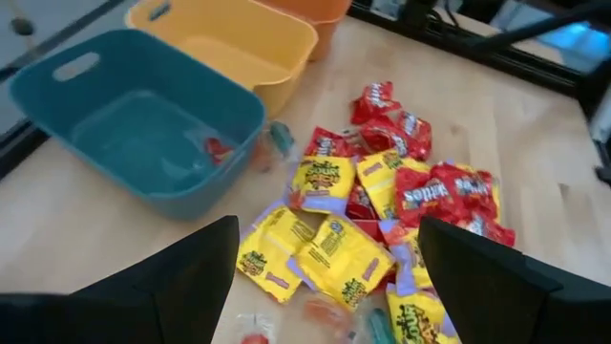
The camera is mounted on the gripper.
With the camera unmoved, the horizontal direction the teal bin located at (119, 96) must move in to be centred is right.
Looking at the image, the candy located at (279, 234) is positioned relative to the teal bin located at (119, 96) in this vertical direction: down.
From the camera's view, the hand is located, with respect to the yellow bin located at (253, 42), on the right.
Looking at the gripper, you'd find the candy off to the left in this shot.
